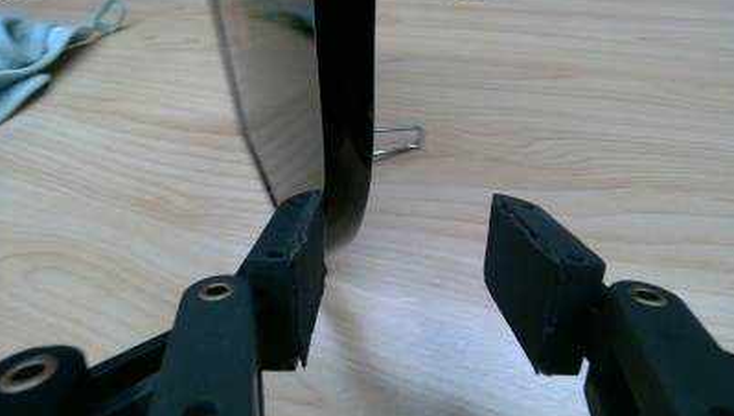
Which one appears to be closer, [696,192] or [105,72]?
[696,192]

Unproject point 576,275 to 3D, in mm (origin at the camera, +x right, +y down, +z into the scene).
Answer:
(37, 12, 70)

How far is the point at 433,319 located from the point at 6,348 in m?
0.167

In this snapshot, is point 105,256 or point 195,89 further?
point 195,89

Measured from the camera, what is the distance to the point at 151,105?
275mm

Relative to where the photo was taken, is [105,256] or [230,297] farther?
[105,256]

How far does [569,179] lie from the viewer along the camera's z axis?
189 mm

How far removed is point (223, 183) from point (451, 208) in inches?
4.69

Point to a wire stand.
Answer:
(401, 140)

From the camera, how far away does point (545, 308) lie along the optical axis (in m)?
0.074

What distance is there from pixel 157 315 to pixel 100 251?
0.177 feet

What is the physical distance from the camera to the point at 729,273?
0.148 metres

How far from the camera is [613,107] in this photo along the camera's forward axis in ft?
0.733

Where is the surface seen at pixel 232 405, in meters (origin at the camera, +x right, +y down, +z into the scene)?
(-0.016, 0.024, 0.048)

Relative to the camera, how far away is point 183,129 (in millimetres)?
251

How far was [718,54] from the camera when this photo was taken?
250mm

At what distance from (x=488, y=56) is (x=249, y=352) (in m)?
0.273

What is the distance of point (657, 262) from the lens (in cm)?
15.5
